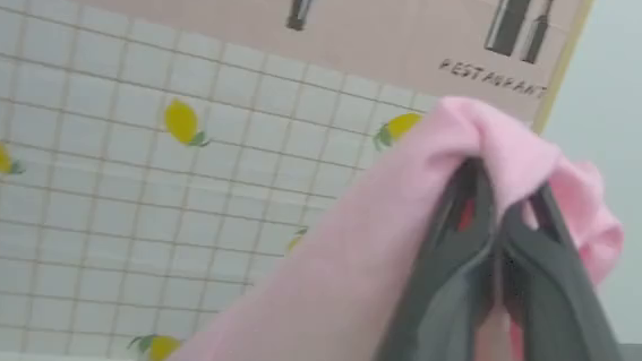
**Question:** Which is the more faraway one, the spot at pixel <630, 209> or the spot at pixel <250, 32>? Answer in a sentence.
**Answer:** Of the pair the spot at pixel <630, 209> and the spot at pixel <250, 32>, the one farther out is the spot at pixel <630, 209>.

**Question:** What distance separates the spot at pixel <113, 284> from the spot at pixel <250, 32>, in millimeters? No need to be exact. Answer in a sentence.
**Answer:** The real-world distance between the spot at pixel <113, 284> and the spot at pixel <250, 32> is approximately 383 mm.

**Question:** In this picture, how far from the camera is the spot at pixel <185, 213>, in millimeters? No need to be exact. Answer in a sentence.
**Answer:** The estimated depth of the spot at pixel <185, 213> from the camera is 791 mm.

